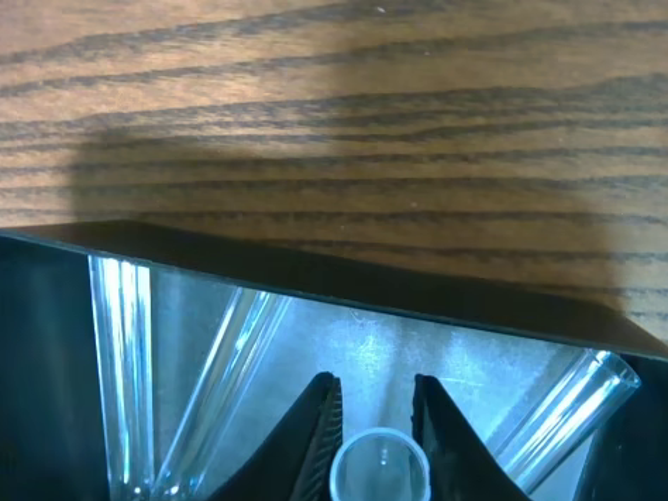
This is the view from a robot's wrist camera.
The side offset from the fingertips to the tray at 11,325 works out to 11cm to the left.
